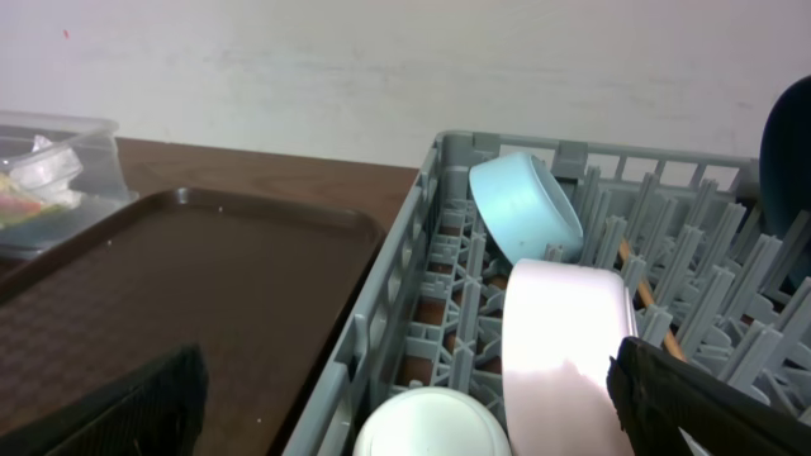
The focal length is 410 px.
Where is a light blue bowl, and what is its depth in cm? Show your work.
Position in the image: (520, 196)
Endpoints: (502, 158), (544, 250)
Size in the image = sqrt((544 - 502)**2 + (250 - 158)**2) = 101 px
True size ~ 8.5 cm
Distance from the camera = focal length * true size / size in the image = 410 * 8.5 / 101 = 34.5 cm
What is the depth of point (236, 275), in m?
0.393
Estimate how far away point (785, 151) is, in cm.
34.4
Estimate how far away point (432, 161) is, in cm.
39.9
